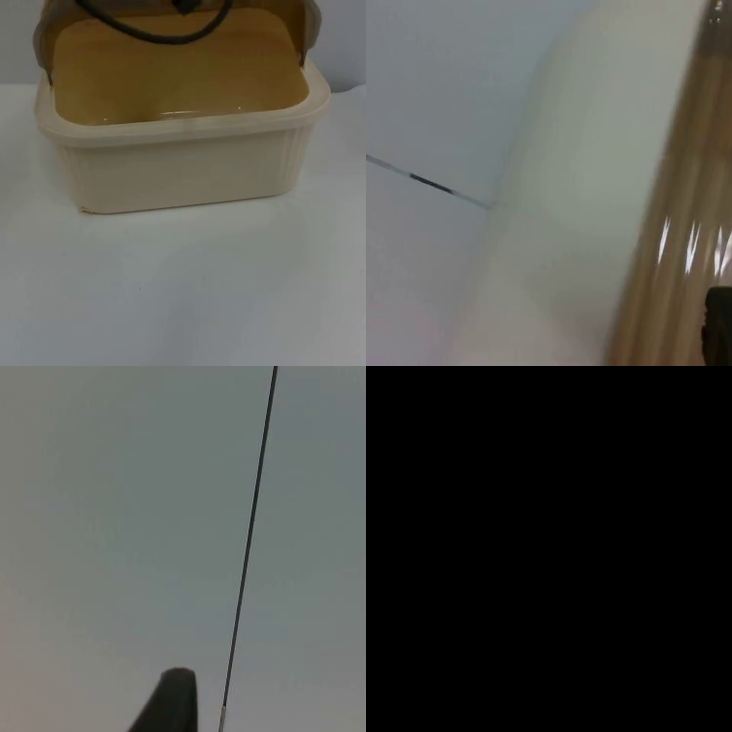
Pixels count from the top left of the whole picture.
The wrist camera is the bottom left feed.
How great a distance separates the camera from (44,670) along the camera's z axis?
561 millimetres

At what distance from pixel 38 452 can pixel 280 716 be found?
0.352 metres

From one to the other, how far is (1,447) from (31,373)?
0.062 metres

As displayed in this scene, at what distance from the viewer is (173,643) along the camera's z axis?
0.557m

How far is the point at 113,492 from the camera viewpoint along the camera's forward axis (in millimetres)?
489

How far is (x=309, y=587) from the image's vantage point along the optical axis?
0.537 meters

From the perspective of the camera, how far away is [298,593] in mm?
539

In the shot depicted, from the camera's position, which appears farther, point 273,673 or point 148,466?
point 273,673

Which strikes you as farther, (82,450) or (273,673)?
(273,673)

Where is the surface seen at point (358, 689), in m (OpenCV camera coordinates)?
(0.177, 0.142, 0.592)

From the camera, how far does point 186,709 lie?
0.096 metres

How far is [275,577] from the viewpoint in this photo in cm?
53.0

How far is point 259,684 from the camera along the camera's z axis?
1.914ft

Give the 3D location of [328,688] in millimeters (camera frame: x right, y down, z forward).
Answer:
(146, 140, 590)

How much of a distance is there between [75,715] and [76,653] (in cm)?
7.2

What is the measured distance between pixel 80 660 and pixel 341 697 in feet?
0.862
